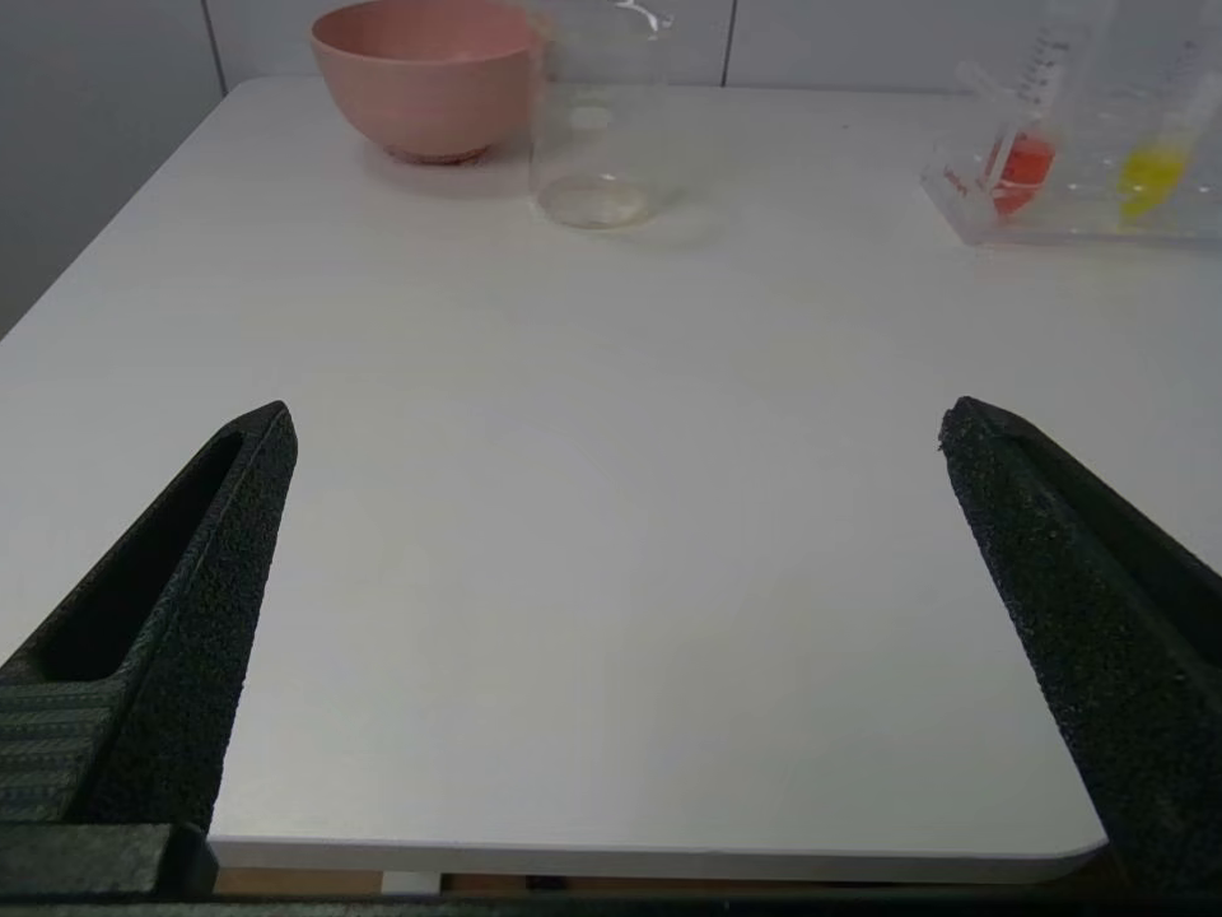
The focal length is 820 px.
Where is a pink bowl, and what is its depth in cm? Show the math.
Location: (388, 71)
Edges: (326, 81), (531, 81)
Size in the image = 531 - 326 = 205 px
True size ≈ 12.0 cm
Depth = focal length · true size / size in the image = 820 · 12.0 / 205 = 48.0 cm
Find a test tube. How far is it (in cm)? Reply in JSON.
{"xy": [1185, 125], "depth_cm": 43.6}
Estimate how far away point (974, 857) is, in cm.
21.9
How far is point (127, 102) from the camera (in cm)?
67.5
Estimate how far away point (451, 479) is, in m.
0.32
